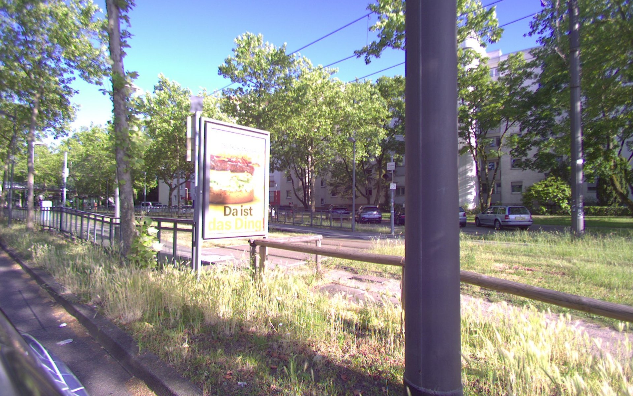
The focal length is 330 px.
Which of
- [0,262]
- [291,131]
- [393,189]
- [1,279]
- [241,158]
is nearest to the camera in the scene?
[241,158]

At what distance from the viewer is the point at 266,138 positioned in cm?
623

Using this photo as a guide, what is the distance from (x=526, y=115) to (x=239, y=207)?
96.5 feet

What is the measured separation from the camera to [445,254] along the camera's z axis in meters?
8.56

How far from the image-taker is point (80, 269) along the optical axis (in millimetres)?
6654

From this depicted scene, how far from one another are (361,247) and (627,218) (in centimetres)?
2508

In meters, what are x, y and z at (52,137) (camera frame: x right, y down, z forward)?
(-17.78, -3.95, 22.61)

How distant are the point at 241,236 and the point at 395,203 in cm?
4275

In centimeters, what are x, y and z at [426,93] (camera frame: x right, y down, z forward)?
(69, -61, 200)

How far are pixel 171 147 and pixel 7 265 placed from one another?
25889 millimetres

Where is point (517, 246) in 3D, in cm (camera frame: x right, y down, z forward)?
(609, 142, 975)

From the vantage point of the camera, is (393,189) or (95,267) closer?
(95,267)

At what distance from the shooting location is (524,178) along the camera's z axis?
3739cm

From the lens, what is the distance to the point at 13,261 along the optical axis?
8.39 metres

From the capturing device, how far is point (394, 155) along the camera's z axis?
1628 inches

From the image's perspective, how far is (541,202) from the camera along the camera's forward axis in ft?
107

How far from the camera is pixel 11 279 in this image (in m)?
6.58

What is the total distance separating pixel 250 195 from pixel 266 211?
1.52ft

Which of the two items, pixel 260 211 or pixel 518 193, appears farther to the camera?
pixel 518 193

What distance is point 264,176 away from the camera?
6.23 metres

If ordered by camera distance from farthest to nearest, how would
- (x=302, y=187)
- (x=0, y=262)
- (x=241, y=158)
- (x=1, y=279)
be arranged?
(x=302, y=187) → (x=0, y=262) → (x=1, y=279) → (x=241, y=158)

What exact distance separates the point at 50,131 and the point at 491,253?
30.9 metres
